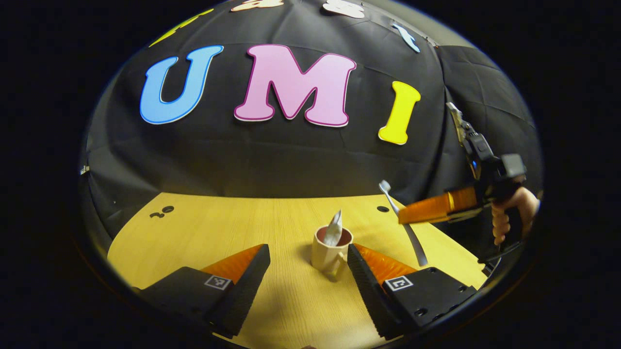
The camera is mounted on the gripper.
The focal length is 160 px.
What's the depth to the point at (301,251)? Reply in plain English.
Answer: Roughly 34.3 cm from the viewpoint.
What's the camera's distance to the cup at (330,249)? Reply in plain English.
Answer: 24.2 cm, roughly.
How far does the point at (408,274) lie from the point of view of this shot? Reply in plain English.
Answer: Around 6.7 cm.
Estimate the distance that separates the point at (368,230) and the cup at (330,249). Reply in plain English.
Answer: It comes to 26.0 cm.
Figure out the depth difference between the point at (368,230) and the closer point at (225,115)
Reply in plain English.
Answer: 6.5 cm.
The point at (187,137) — depth? Reply in plain English.
Answer: 37.9 cm or so.
Which has the larger distance to the camera, the point at (337,247) or the point at (327,239)? Reply in plain English.
Answer: Probably the point at (327,239).
